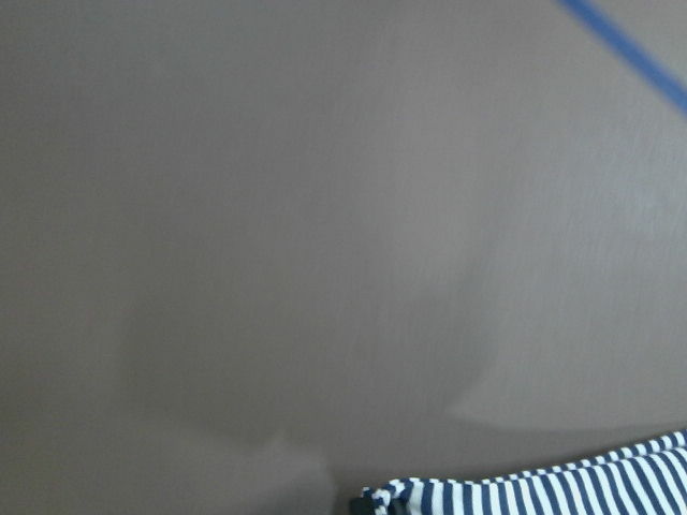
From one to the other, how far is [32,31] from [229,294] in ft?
0.419

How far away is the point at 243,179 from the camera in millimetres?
192

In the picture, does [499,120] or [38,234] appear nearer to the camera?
[38,234]

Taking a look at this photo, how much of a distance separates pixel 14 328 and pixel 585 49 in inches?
9.82

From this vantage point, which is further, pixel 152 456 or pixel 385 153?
pixel 385 153

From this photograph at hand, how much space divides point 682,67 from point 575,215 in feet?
0.278

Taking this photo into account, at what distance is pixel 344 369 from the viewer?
0.606ft

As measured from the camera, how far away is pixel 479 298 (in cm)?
19.3

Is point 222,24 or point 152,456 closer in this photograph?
point 152,456

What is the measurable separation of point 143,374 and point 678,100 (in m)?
0.243

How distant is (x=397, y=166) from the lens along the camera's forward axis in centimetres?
19.8

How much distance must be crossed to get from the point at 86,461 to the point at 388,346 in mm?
113

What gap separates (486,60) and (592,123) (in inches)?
2.01

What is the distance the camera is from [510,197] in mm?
200

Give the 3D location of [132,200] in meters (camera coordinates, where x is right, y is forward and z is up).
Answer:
(-0.079, 0.186, 0.023)

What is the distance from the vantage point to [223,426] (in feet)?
0.583

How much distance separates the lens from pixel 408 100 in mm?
202

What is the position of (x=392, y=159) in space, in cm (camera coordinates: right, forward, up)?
(1.9, 19.8, 4.0)

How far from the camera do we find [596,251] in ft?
0.659

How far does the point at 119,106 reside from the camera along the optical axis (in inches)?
7.52

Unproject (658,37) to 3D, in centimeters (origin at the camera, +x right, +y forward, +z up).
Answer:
(13.7, 21.6, 9.7)
